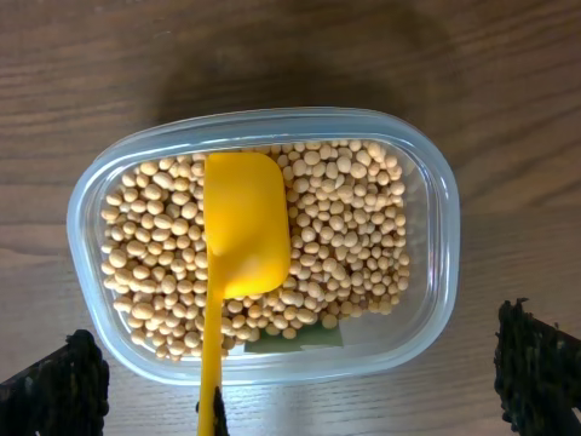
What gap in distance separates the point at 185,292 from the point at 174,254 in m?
0.02

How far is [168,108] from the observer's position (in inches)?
8.36

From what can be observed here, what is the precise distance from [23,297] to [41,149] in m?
0.10

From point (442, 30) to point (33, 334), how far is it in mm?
312

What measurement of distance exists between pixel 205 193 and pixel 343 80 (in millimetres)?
101

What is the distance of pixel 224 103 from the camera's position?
0.694 feet

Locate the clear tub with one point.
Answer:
(435, 182)

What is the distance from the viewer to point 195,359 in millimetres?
185

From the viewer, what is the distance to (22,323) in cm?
25.8

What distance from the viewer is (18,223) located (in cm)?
23.4

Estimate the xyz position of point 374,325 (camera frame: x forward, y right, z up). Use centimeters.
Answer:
(19.4, 4.1, -5.3)

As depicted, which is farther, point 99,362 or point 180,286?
point 180,286

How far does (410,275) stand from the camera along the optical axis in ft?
0.63

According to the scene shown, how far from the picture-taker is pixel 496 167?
0.22m

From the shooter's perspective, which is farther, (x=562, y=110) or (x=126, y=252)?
(x=562, y=110)

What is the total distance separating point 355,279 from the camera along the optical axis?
0.19 metres

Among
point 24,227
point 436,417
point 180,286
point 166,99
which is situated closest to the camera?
point 180,286

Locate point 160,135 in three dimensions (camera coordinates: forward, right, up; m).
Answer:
(0.151, -0.050, 0.032)
